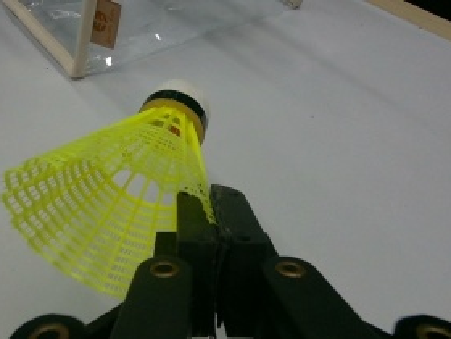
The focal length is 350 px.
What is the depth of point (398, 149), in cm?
23.7
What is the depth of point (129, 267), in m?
0.144
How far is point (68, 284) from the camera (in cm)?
16.8
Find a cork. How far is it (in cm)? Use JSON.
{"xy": [179, 99], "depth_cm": 12.9}
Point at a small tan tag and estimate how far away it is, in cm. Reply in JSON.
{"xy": [105, 21], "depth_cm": 24.3}
